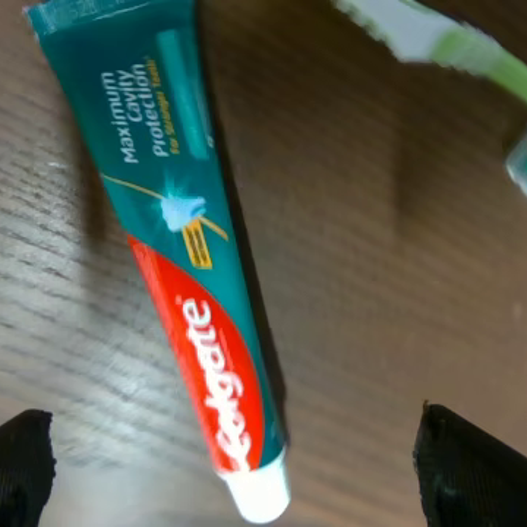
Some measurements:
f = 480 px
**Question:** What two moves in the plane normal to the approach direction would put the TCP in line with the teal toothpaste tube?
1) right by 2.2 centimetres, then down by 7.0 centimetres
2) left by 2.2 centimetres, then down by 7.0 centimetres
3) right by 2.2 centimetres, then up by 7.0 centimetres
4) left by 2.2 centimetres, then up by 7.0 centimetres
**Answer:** 4

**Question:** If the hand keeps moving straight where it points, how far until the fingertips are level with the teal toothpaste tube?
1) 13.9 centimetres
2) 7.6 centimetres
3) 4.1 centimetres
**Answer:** 3

